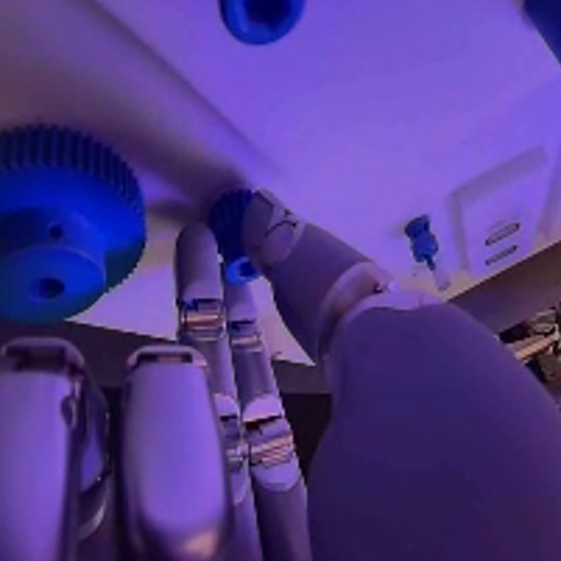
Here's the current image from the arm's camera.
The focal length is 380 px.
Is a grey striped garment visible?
no
